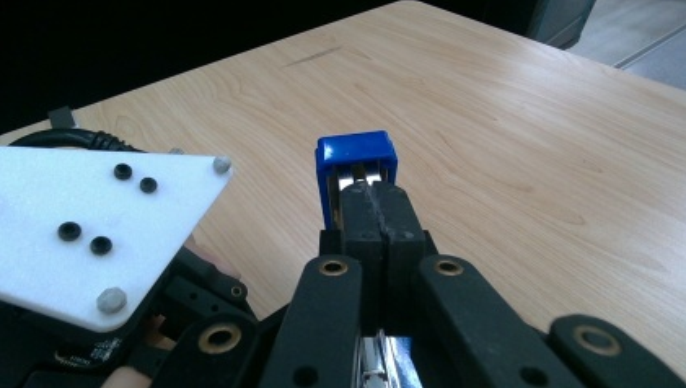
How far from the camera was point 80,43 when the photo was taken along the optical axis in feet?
1.636

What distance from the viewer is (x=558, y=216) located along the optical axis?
0.257 metres

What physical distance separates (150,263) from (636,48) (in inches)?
95.43

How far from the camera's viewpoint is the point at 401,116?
13.76 inches

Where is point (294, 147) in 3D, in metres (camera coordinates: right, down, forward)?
(-0.044, -0.042, 0.322)

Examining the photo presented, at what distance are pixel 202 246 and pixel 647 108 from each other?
0.426m

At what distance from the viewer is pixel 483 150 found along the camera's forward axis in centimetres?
30.9

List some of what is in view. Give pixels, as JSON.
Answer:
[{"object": "raised blue lid", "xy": [356, 162]}]

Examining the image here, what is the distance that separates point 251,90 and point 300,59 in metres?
0.086

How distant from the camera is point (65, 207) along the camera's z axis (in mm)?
80

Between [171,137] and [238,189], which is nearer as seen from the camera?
[238,189]

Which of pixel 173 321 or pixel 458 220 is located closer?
pixel 173 321

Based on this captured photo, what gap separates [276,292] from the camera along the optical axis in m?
0.223

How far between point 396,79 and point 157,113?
26.2cm

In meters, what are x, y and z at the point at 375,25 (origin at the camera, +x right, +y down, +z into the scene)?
(0.047, -0.242, 0.507)

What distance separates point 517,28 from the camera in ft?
4.483

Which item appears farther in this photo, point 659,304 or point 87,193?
point 659,304

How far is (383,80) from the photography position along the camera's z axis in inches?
15.69
